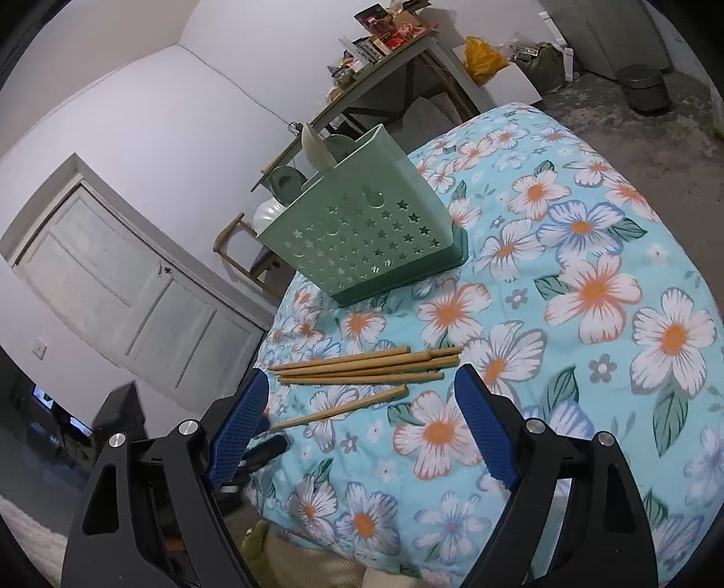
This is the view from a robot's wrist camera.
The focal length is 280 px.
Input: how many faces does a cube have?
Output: A cube has six faces.
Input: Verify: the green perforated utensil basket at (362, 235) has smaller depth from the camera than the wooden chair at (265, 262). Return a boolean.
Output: True
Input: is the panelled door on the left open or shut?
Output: The panelled door is shut.
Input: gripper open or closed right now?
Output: open
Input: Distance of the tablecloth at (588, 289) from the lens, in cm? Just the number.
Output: 13
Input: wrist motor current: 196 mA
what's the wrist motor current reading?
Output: 196 mA
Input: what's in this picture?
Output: A gripper's two jaws with blue pads are over a table with a blue floral cloth, with several wooden sticks and a green holder of utensils on it, in a room with a door and a cluttered table behind.
